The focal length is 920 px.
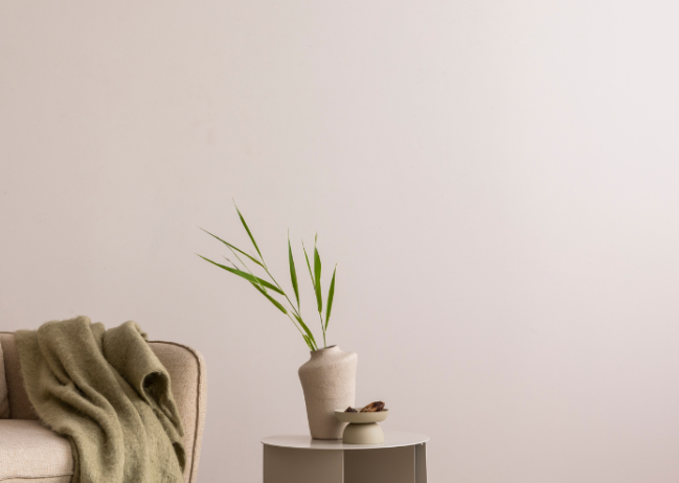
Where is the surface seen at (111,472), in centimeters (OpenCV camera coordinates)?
(-50, 51, 199)

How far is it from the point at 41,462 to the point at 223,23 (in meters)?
1.60

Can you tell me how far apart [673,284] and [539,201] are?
0.50m

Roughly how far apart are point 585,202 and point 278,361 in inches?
43.7

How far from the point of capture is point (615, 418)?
298 centimetres

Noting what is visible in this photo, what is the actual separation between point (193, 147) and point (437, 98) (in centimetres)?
81

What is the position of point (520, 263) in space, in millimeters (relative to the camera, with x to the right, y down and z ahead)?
(578, 73, 3006)

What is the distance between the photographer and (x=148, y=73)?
296 cm

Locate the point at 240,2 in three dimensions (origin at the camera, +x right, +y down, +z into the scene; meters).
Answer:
(-0.32, -0.77, 2.99)

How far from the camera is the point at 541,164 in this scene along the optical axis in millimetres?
3033

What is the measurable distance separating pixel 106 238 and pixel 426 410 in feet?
3.81

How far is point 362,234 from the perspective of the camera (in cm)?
298

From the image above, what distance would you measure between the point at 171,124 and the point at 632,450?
1.80 metres

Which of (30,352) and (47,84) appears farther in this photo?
(47,84)

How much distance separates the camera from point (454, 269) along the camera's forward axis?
118 inches

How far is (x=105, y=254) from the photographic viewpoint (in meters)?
2.91

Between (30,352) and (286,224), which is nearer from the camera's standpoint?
(30,352)

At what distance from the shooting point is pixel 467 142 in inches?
119

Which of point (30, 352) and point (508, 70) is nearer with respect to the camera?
point (30, 352)

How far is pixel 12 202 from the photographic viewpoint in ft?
9.47

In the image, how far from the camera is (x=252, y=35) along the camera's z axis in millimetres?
2994
